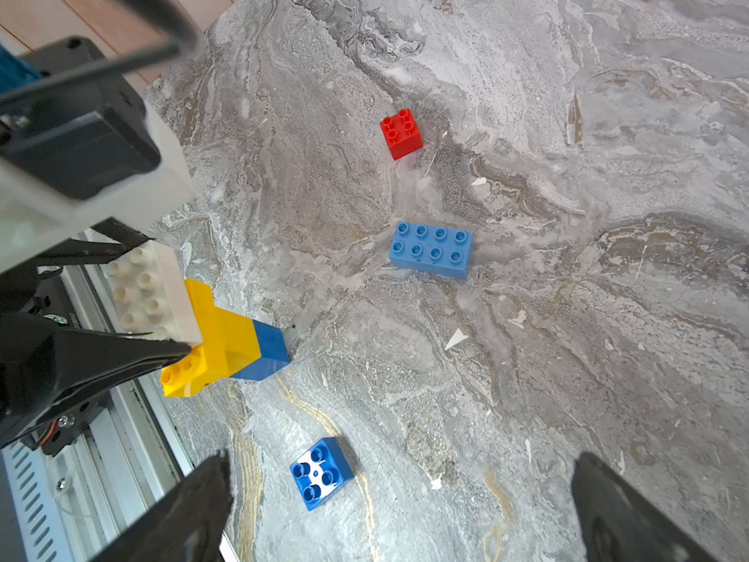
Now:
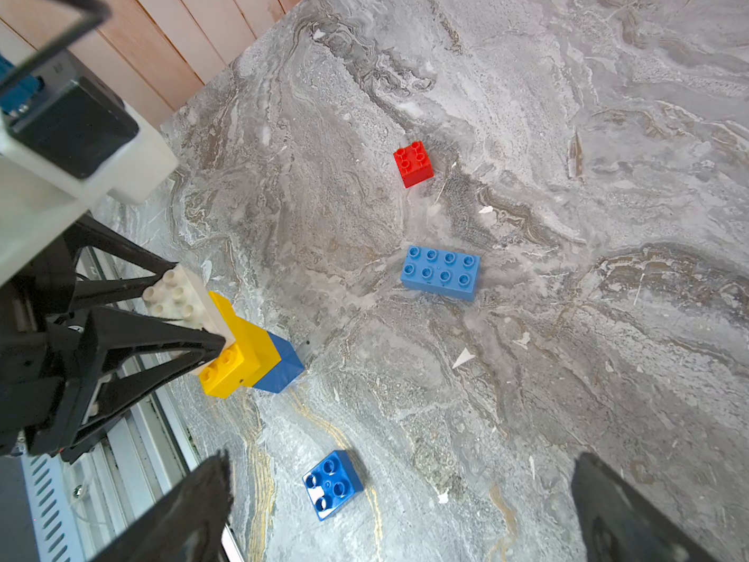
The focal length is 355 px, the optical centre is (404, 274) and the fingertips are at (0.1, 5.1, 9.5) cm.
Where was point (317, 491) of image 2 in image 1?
[305, 480]
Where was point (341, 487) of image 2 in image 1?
[329, 475]
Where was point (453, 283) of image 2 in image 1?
[444, 261]
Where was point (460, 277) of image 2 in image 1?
[452, 254]
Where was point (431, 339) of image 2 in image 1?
[422, 320]
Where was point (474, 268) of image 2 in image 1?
[466, 244]
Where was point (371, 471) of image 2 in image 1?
[361, 458]
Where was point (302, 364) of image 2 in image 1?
[288, 349]
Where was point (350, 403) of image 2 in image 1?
[339, 388]
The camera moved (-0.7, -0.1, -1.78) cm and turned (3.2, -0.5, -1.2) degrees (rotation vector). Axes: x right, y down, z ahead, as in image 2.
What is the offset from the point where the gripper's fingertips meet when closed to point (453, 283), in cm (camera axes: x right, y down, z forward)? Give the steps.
Match in image 1: (444, 261)
Lens distortion: small
Corrected for the turn = (444, 261) rotated by (-3.2, 0.5, 1.2) degrees = (447, 282)
Shift in x = 447 - 453 = -6 px, too small to triangulate
Depth ≈ 30.1 cm
Right of the camera = (x - centre x) * depth / focal length = (453 - 404) * 30.1 / 355 = 4.2 cm
Down from the camera = (y - centre y) * depth / focal length = (283 - 274) * 30.1 / 355 = 0.8 cm
Offset = (right, down, depth) - fingertips = (4.2, 0.8, 30.1) - (0.1, 5.1, 9.5) = (4.1, -4.3, 20.6) cm
Would closing now pinch that exact spot? no
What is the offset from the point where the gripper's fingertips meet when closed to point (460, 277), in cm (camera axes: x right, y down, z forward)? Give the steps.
Match in image 1: (452, 254)
Lens distortion: small
Corrected for the turn = (452, 254) rotated by (-3.2, 0.5, 1.2) degrees = (455, 275)
Shift in x = 455 - 460 = -5 px, too small to triangulate
Depth ≈ 29.8 cm
Right of the camera = (x - centre x) * depth / focal length = (460 - 404) * 29.8 / 355 = 4.7 cm
Down from the camera = (y - centre y) * depth / focal length = (277 - 274) * 29.8 / 355 = 0.3 cm
Offset = (right, down, depth) - fingertips = (4.7, 0.3, 29.8) - (0.1, 5.1, 9.5) = (4.6, -4.8, 20.3) cm
Would closing now pinch that exact spot? no
